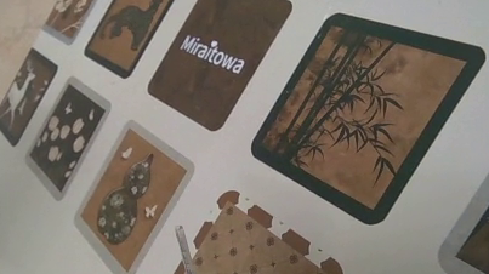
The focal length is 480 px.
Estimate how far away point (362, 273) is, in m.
0.088
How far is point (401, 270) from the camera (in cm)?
8.4
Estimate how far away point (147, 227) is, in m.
0.132
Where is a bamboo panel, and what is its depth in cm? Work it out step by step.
Pixel: (364, 113)
Opposite edges: (313, 191), (411, 31)
Size in the image = sqrt((411 - 313)**2 + (191 - 31)**2) = 188 px
Actual size ~ 3.8 cm
Distance from the camera = focal length * actual size / size in the image = 480 * 3.8 / 188 = 9.7 cm
